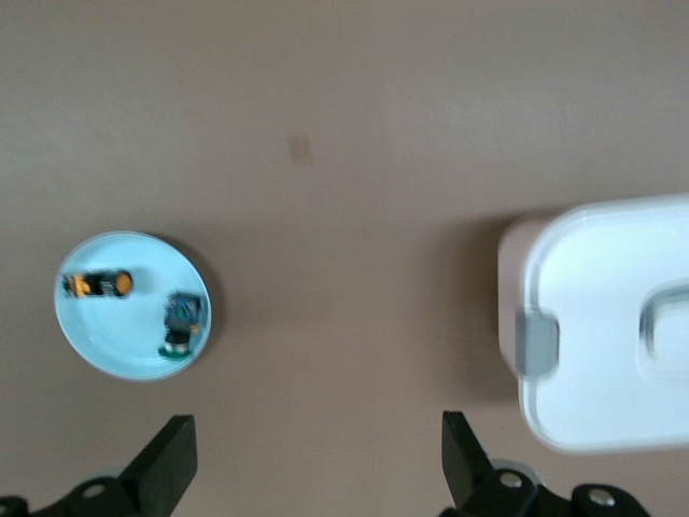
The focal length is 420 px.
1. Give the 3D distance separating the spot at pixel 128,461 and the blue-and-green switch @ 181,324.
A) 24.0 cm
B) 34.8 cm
A
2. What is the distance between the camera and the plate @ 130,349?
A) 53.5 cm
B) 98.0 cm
A
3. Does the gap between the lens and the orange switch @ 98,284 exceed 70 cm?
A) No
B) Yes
A
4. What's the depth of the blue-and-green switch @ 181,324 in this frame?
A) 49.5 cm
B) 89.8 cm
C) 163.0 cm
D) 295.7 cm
A
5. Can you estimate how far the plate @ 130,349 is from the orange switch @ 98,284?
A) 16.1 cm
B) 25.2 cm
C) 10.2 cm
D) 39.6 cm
C
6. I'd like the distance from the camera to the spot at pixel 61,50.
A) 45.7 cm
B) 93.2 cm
A
